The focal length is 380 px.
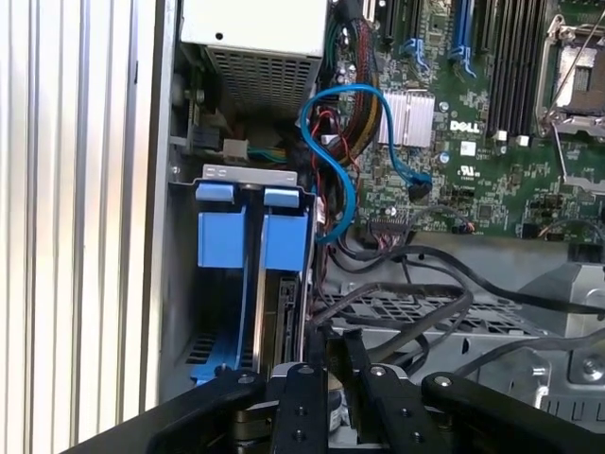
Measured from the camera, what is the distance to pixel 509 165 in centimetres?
32.8

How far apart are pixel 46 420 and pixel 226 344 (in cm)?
20.5

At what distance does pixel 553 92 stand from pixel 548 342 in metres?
0.22

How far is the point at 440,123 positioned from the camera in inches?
12.49

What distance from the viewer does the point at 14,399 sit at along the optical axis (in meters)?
0.32

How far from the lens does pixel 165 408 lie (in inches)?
3.45

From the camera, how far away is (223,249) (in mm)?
177

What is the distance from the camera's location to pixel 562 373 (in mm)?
262

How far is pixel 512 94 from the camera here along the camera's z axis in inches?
12.58

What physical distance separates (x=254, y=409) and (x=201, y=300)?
19.3 centimetres

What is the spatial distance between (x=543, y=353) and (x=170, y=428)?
0.27 meters

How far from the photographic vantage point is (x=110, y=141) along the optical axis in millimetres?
310

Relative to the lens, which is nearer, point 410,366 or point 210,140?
point 210,140

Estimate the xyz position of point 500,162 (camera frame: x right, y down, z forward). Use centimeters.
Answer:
(17.4, -6.1, 32.6)

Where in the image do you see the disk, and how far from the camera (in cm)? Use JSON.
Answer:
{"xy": [284, 317], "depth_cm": 18.8}

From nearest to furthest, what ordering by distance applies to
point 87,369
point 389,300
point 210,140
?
point 210,140, point 389,300, point 87,369

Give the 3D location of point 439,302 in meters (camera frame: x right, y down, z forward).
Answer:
(0.117, 0.060, 0.318)

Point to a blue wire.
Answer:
(351, 88)

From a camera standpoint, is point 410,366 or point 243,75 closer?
point 243,75
